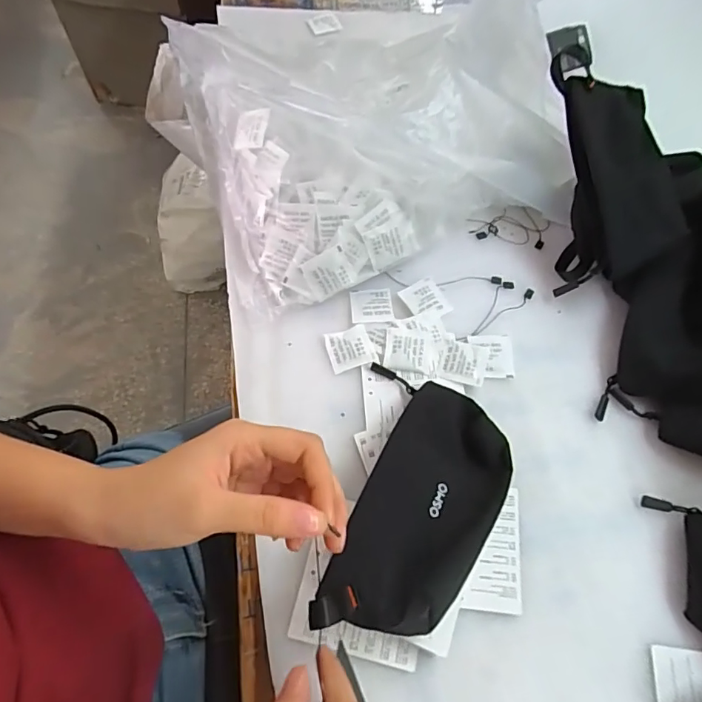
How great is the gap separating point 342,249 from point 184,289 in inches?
40.59

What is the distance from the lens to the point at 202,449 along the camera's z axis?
0.254m

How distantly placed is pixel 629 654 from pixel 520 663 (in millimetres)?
81

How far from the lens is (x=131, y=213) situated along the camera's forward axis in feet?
4.898

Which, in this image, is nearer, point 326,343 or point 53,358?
point 326,343

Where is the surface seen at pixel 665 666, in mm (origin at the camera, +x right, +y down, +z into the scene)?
(224, 225, 347)

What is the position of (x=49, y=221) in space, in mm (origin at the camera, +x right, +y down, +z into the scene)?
(-948, -407, 1536)

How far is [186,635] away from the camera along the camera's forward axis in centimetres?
34.5

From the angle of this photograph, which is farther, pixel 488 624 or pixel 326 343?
pixel 326 343

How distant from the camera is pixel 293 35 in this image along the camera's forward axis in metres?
0.700

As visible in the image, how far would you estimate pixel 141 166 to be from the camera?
5.418ft

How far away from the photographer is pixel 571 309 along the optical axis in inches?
19.09

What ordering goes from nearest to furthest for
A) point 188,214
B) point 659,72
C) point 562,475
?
point 562,475, point 659,72, point 188,214

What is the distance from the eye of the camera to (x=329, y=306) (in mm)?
466

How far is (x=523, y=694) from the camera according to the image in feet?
1.098

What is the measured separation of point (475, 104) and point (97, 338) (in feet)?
3.844

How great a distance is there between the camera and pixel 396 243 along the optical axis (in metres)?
0.465

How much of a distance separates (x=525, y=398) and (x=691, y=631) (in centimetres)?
20.4

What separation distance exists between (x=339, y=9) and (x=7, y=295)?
3.846ft

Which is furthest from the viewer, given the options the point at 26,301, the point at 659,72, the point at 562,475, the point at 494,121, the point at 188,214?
the point at 26,301

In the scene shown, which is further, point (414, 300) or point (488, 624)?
point (414, 300)

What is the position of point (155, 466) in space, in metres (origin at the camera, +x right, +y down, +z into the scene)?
(-0.101, 0.060, 0.251)

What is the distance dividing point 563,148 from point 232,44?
0.366 metres
